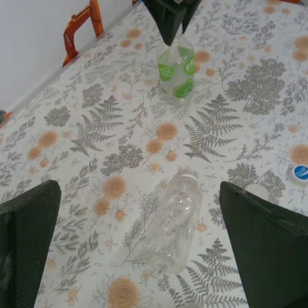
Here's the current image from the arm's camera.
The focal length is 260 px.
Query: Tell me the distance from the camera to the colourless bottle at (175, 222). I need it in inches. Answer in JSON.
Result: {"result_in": 16.5}
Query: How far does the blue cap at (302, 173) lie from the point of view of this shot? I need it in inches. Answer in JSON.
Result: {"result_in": 16.4}
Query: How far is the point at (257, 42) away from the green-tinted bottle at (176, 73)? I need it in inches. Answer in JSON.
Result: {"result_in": 10.1}
